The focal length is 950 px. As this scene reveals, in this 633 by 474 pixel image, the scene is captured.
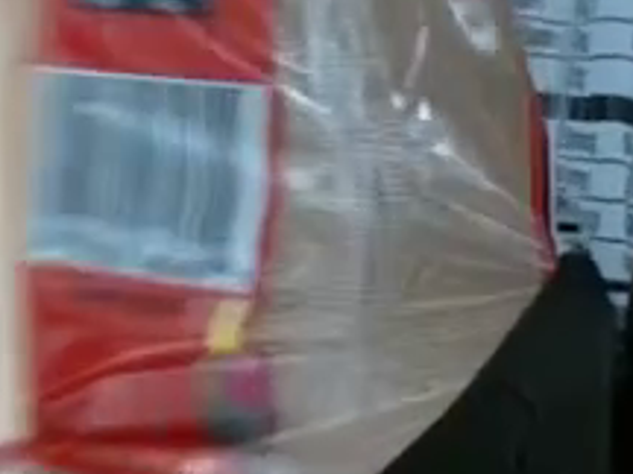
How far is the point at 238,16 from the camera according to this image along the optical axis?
4.79 inches

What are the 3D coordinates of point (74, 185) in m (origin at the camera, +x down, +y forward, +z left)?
(-0.007, 0.132, 0.031)

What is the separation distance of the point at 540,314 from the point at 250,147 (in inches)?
2.00

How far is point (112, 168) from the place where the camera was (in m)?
0.130

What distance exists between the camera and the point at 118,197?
0.130 metres

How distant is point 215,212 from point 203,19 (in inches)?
0.97

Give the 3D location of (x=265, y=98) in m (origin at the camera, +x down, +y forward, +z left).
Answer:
(-0.018, 0.122, 0.006)

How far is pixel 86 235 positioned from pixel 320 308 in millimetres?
33

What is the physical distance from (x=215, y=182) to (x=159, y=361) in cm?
2.5

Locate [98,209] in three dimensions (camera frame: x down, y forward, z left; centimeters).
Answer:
(-0.4, 13.1, 2.8)

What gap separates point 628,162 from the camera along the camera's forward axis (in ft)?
0.325

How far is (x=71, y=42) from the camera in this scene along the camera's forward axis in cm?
13.0

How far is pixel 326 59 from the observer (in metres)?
0.120

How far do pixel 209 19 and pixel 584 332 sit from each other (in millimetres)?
66

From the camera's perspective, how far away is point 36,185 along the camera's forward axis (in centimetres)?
13.4

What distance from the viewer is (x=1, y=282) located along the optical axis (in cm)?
16.1

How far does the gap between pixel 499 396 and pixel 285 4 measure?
0.067 meters

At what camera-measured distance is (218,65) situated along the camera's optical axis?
0.123 metres
